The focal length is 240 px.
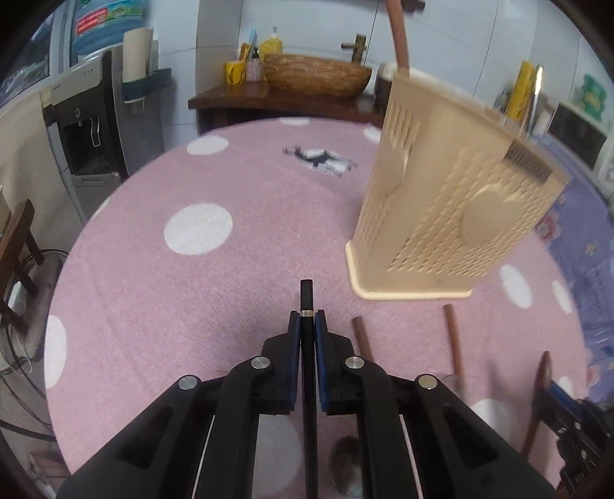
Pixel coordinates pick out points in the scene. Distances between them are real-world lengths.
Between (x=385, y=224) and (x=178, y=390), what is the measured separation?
0.435 feet

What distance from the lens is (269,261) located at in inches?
7.55

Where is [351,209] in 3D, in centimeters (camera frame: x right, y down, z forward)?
(4.8, -5.2, 25.1)

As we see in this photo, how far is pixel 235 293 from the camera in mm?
169

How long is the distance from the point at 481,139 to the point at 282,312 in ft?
0.529

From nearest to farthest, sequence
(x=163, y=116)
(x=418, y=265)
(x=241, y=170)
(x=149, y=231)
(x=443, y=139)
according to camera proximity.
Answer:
(x=443, y=139), (x=418, y=265), (x=149, y=231), (x=241, y=170), (x=163, y=116)

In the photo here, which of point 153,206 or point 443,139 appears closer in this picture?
point 443,139

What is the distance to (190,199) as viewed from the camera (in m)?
0.232

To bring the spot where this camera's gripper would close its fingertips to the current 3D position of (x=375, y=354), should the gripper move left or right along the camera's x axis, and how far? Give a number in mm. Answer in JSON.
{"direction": "right", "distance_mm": 48}

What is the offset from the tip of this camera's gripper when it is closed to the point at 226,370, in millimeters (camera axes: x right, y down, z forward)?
(-51, 37, 0)

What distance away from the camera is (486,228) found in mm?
120

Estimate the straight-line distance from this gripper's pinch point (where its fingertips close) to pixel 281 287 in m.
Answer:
0.052

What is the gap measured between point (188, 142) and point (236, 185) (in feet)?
0.576

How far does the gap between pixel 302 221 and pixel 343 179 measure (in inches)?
4.17

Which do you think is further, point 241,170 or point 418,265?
point 241,170

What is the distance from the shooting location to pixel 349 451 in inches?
4.16

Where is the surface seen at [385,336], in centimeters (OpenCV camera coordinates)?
(5.8, 5.8, 16.2)

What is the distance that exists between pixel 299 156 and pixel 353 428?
327 mm

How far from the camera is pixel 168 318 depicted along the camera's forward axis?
5.74 inches

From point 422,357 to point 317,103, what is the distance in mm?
687

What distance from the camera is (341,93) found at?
0.612 metres

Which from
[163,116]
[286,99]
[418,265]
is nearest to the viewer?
[418,265]

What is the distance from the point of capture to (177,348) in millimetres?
134

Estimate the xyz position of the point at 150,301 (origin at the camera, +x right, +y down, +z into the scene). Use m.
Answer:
(-0.121, 0.034, 0.151)

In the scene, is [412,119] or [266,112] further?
[266,112]

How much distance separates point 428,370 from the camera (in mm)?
145

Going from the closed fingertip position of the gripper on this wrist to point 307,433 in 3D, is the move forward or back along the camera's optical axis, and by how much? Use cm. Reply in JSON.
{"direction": "back", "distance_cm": 3.0}
